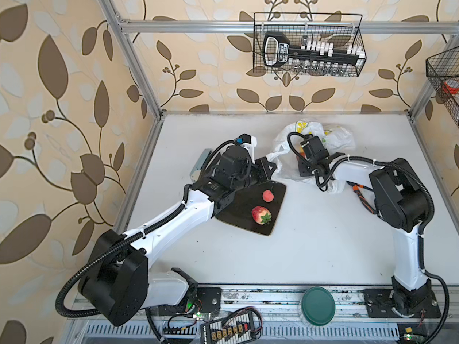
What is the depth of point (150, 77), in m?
1.125
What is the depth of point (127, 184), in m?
1.051
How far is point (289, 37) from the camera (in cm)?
85.6
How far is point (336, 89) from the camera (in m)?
1.165
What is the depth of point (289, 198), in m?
0.966
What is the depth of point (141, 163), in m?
1.120
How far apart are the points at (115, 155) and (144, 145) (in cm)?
22.6
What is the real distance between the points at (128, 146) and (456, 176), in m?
1.232
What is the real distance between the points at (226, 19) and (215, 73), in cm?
23.4
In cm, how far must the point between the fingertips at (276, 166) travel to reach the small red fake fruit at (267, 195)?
15.8
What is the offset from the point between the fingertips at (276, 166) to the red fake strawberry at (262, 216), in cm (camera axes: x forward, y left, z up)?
4.2, 4.3, -16.4
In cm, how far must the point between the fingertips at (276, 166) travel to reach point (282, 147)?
6.9
